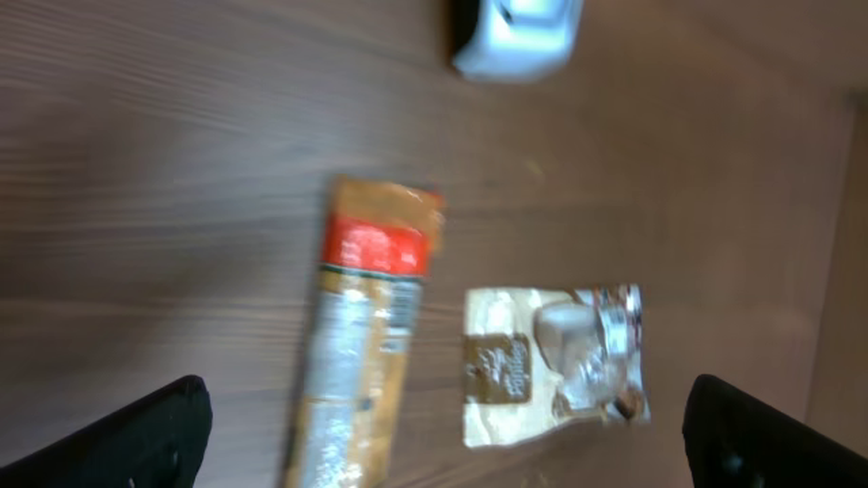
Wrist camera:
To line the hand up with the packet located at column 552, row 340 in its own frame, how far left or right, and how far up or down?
0.125 m to the right, 0.229 m down

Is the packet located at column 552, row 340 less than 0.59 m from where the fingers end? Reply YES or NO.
YES

